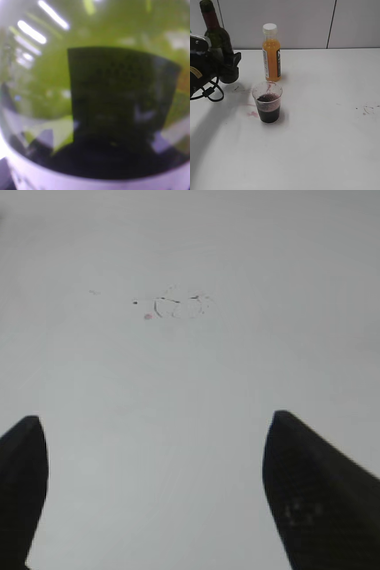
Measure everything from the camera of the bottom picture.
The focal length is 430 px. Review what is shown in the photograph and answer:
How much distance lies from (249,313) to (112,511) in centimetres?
22.7

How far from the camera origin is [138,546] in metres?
0.318

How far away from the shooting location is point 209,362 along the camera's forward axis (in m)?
0.402

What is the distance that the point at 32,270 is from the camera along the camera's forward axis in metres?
0.480

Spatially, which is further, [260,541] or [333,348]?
[333,348]

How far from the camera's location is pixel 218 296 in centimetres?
44.7

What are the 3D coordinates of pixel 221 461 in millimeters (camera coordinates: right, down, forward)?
(25, 64, 350)

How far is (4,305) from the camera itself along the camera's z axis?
1.482ft

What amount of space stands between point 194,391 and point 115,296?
0.145 m

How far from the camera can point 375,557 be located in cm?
7.1

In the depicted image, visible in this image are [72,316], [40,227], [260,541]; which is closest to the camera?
[260,541]

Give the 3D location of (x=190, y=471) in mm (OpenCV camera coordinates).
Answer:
(0, 72, 347)

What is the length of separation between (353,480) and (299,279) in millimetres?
396

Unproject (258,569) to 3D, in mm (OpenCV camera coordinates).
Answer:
(46, 129, 309)

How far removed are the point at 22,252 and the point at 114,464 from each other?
0.974 feet

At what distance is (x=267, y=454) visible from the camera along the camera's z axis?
12.2cm

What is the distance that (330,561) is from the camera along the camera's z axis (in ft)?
0.289

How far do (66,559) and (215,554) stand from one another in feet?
0.348

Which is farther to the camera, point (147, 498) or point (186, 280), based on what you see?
point (186, 280)

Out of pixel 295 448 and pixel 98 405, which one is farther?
pixel 98 405

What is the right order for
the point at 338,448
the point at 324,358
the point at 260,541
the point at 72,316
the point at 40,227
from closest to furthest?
the point at 260,541 < the point at 338,448 < the point at 324,358 < the point at 72,316 < the point at 40,227

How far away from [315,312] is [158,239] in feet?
0.652

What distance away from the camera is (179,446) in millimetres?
358
